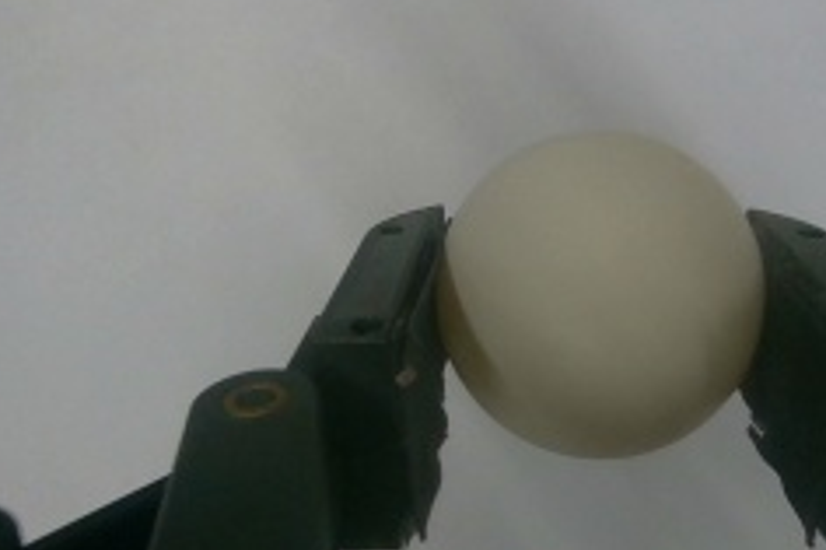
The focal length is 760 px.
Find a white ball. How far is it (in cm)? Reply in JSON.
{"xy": [603, 275], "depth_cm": 8.3}
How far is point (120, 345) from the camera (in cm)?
18.9
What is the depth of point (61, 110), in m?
0.20
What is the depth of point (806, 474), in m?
0.08
